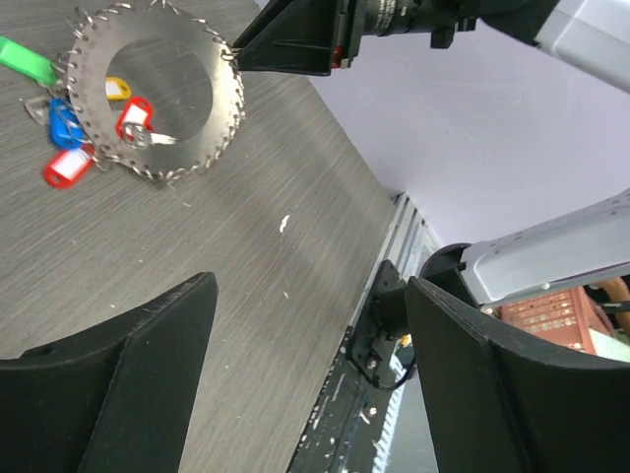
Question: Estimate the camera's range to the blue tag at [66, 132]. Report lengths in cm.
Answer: 29.9 centimetres

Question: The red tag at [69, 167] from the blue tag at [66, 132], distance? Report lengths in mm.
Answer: 27 millimetres

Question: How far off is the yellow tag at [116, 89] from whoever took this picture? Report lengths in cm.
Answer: 34.2 centimetres

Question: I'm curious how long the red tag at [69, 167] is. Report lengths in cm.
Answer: 4.3 centimetres

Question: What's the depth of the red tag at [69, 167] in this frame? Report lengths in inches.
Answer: 11.7 inches

